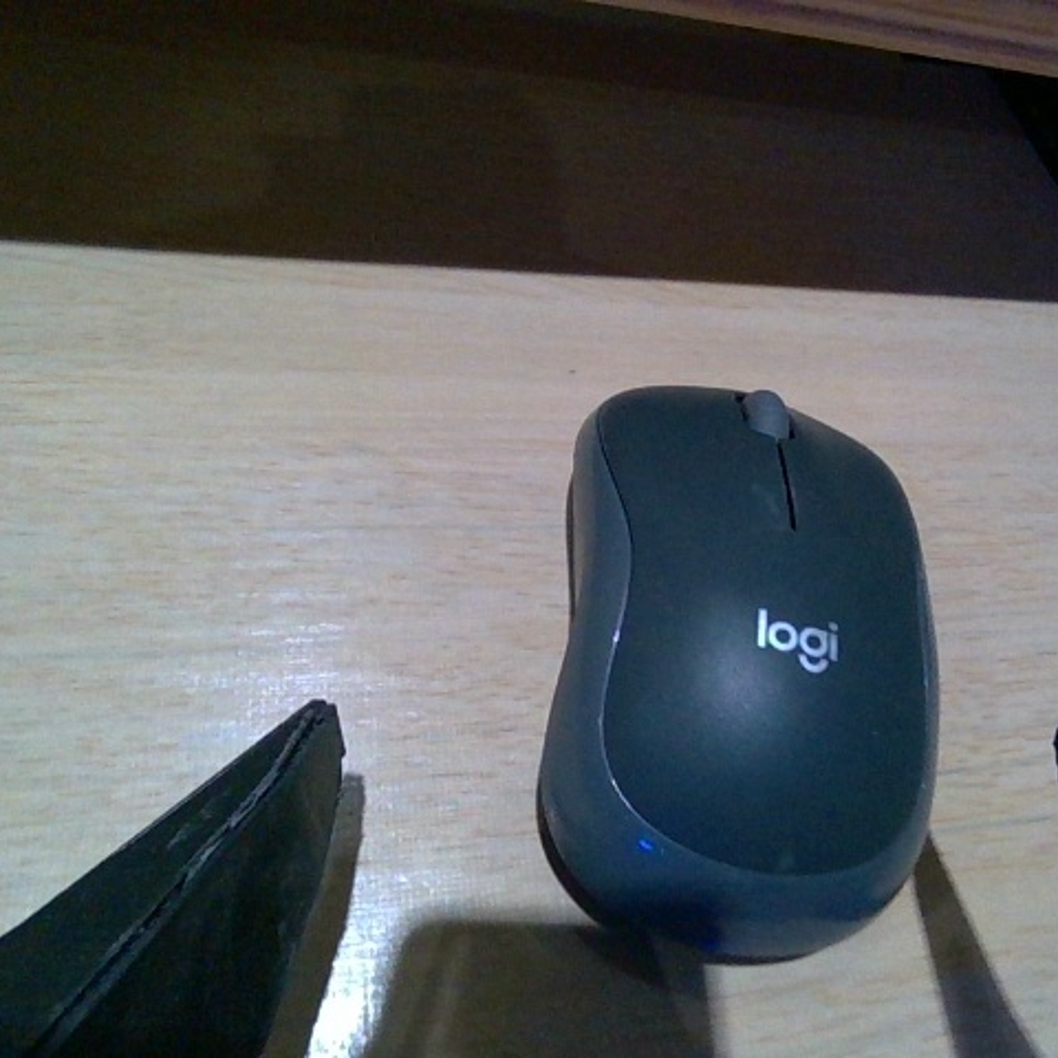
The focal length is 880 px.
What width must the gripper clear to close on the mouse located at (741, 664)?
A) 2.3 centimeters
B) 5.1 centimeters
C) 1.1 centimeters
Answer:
B
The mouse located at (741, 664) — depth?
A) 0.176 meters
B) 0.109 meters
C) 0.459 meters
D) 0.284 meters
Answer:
B
